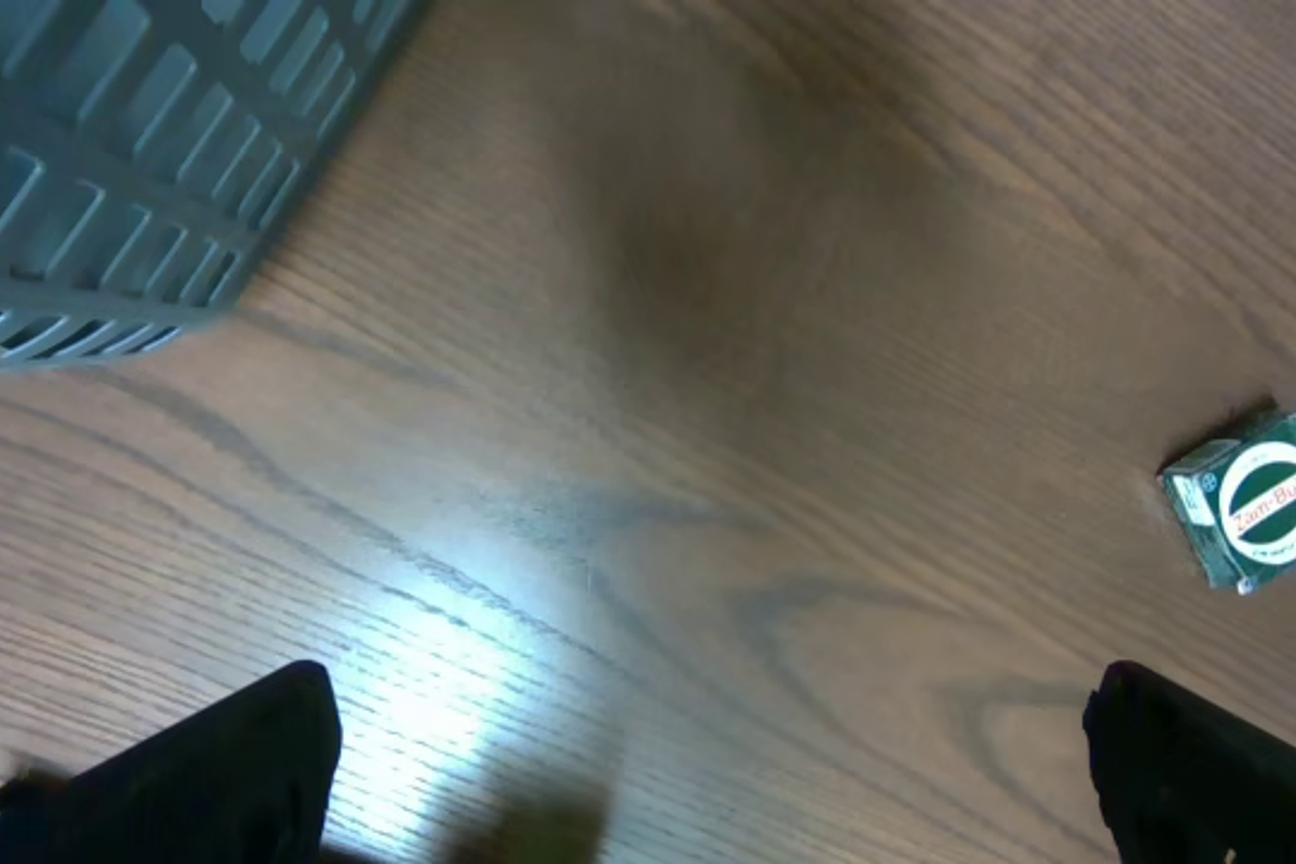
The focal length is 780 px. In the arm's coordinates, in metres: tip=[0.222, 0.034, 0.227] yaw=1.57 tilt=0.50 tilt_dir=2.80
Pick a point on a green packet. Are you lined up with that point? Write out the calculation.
Green packet: pixel (1246, 488)
Where the gripper would land: (604, 518)
Gap right in the image ≈ 0.287 m
Gap up in the image ≈ 0.013 m
Image right, in the arm's axes = (cos(yaw), sin(yaw)) = (cos(1.57), sin(1.57)) = (0.001, 1.000)
Image up, in the arm's axes = (-sin(yaw), cos(yaw)) = (-1.000, 0.001)
Move = gap right × image right + gap up × image up = 0.287 × (0.001, 1.000) + 0.013 × (-1.000, 0.001) = (-0.013, 0.287) m
New position = tip + move = (0.222, 0.034) + (-0.013, 0.287) = (0.209, 0.321) m
Length of the move = √((-0.013)² + 0.287²) = 0.287 m
Lined up (within 0.02 m)? 0.287 ≥ 0.02, so no
